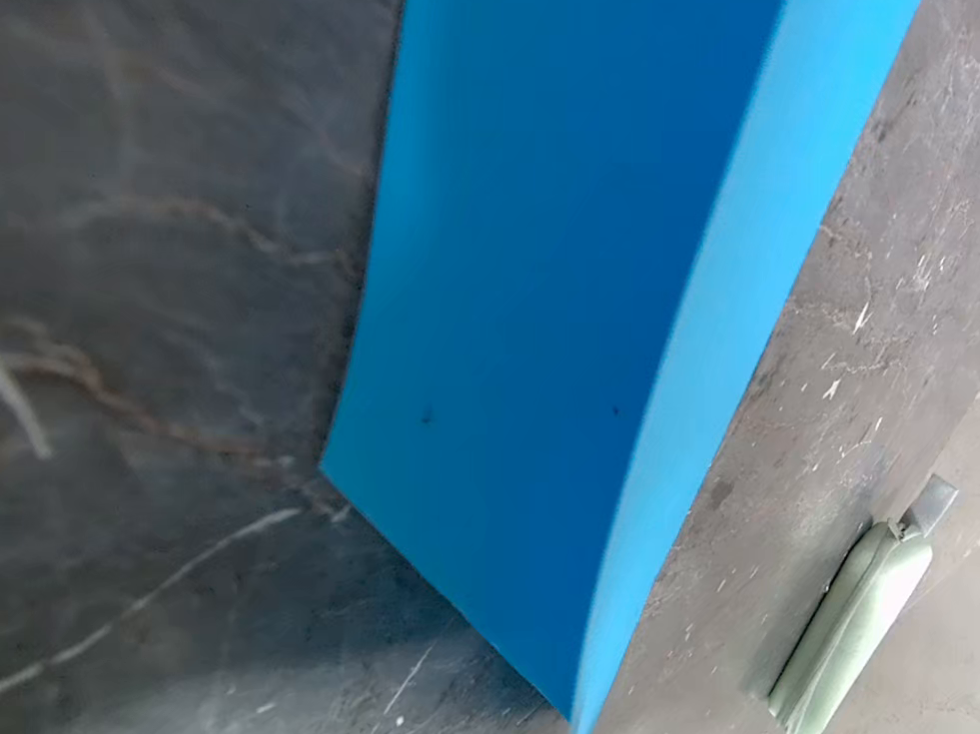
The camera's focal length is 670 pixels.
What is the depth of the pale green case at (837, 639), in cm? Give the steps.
Physical size ≈ 21.0 cm
Edges: (782, 727), (940, 478)
Size in pixels = √((940 - 782)² + (727 - 478)²) = 295 px
Depth = focal length × physical size / size in pixels = 670 × 21.0 / 295 = 47.7 cm
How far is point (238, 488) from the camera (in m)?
0.07
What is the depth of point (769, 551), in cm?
26.9
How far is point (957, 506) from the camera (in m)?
0.68
